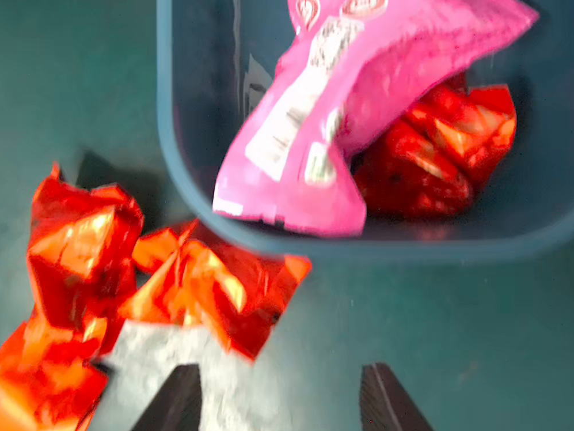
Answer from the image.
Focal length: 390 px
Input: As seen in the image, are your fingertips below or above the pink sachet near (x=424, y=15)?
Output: below
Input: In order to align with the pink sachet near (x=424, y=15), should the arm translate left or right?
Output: right
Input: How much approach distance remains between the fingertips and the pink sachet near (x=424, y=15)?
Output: ~3.2 in
